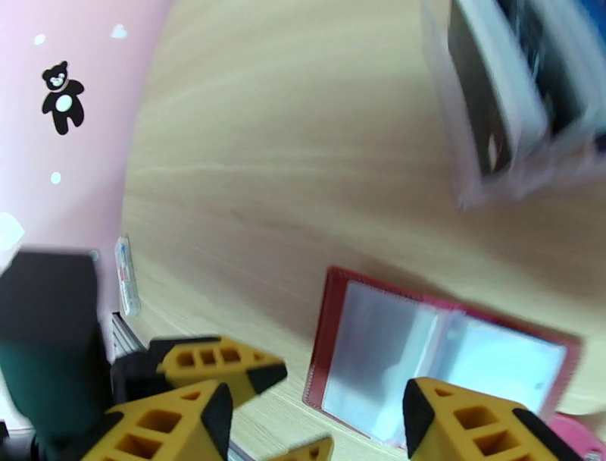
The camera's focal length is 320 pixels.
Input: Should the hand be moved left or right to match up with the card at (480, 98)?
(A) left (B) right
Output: B
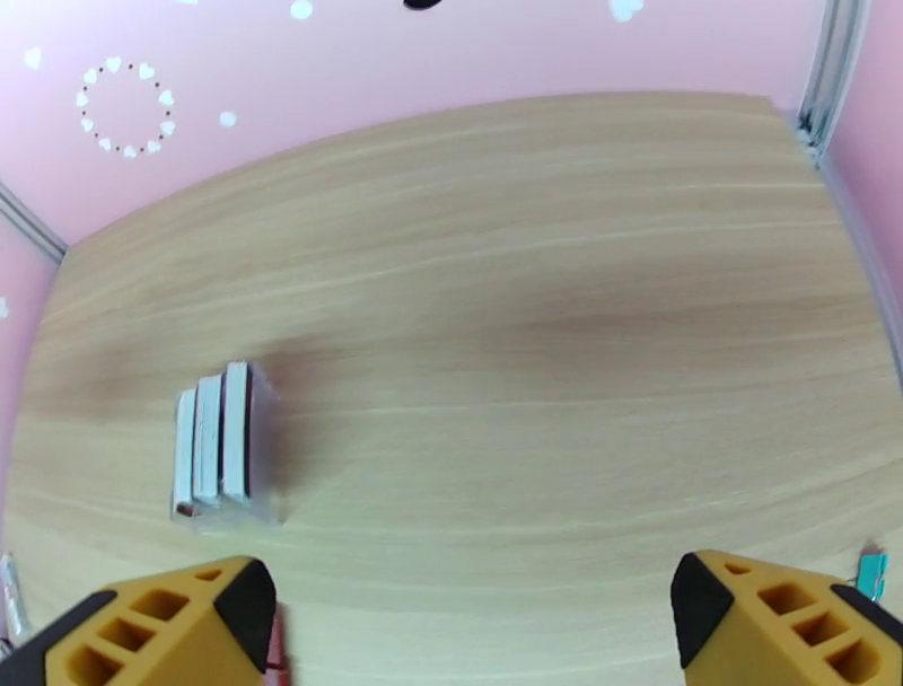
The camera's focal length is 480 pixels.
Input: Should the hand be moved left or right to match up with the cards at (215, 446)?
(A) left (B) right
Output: A
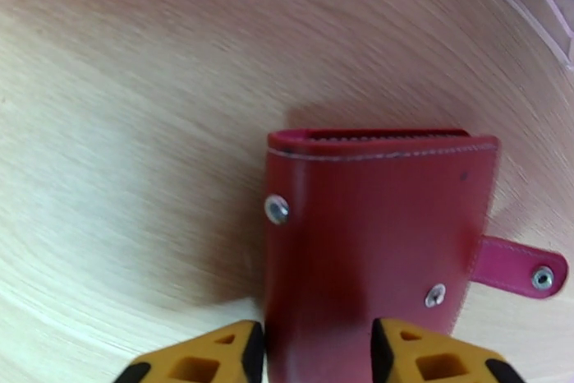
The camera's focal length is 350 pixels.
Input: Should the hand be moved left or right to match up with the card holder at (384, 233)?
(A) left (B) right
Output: B
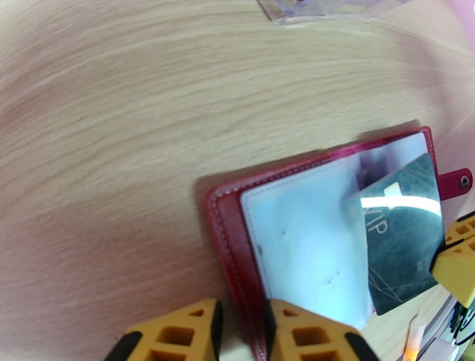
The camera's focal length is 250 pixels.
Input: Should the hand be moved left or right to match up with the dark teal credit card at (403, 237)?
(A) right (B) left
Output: A
